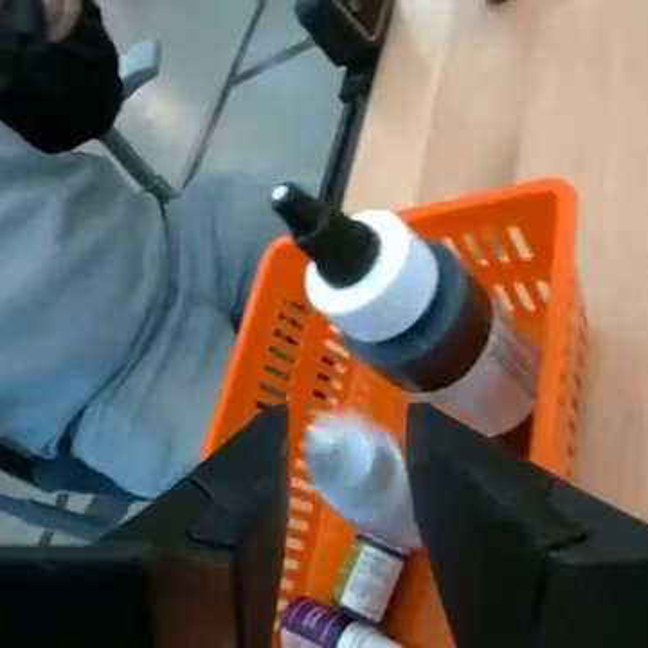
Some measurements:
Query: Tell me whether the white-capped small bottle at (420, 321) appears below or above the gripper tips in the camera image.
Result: Above
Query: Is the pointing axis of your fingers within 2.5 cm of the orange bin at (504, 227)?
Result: No
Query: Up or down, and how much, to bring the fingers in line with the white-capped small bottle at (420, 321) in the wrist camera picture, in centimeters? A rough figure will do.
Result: up: 1
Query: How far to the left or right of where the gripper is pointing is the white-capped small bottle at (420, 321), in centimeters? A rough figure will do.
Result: right: 2
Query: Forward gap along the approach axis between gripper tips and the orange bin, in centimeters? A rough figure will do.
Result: 7
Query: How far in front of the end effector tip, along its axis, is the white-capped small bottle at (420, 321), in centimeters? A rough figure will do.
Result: 3
